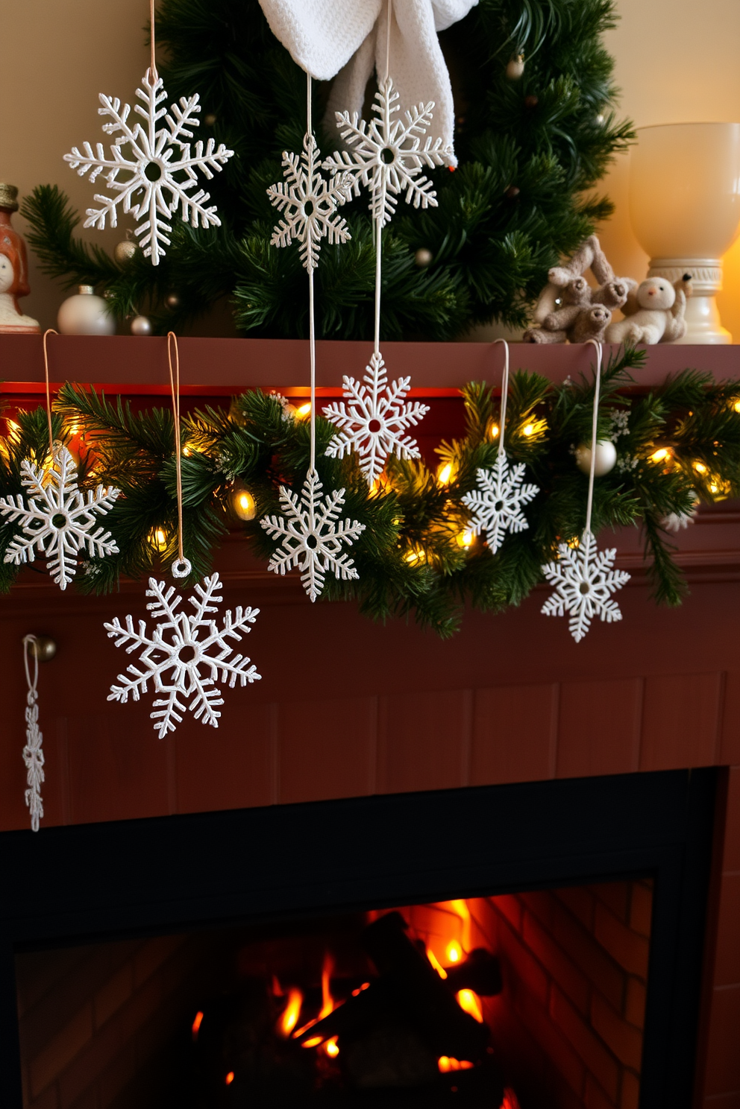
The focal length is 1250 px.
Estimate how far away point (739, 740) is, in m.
1.14
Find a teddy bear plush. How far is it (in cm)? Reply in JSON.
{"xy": [578, 299], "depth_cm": 96.8}
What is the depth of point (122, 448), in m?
0.87
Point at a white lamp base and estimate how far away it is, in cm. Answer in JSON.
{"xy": [700, 297], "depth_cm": 104.9}
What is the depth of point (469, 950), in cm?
130.5
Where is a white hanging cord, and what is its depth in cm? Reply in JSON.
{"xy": [309, 279], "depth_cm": 88.3}
